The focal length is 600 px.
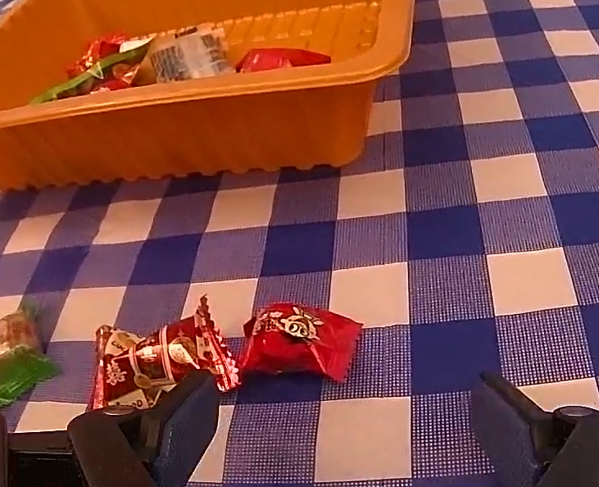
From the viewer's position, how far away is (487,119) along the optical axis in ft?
0.869

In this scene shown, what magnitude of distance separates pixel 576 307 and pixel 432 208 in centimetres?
7.1

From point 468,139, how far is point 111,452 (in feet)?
0.712

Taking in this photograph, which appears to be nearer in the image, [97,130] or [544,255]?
[544,255]

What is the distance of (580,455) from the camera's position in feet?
0.248

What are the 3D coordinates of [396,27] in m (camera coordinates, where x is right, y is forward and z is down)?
(0.035, 0.214, -0.080)

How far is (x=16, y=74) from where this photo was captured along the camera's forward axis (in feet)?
1.163

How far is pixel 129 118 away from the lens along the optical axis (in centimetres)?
24.7

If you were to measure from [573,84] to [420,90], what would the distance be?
0.250ft

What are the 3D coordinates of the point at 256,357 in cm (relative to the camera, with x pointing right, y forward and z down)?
(-1.3, 18.7, 3.5)

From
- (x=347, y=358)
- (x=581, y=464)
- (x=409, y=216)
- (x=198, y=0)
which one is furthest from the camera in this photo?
(x=198, y=0)

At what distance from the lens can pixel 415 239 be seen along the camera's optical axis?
0.734 feet

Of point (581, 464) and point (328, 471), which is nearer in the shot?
point (581, 464)

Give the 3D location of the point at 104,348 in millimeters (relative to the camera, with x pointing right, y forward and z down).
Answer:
(-67, 201, 36)

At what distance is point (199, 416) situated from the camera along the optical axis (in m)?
0.112

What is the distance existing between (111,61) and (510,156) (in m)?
0.230

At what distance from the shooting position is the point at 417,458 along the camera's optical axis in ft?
0.532

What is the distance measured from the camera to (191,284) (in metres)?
0.234

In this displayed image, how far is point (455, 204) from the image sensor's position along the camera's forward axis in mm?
232

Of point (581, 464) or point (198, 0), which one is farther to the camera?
point (198, 0)

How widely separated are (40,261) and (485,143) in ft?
0.682

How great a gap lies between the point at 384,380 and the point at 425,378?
13 mm

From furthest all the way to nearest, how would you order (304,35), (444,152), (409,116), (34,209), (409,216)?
(304,35), (34,209), (409,116), (444,152), (409,216)
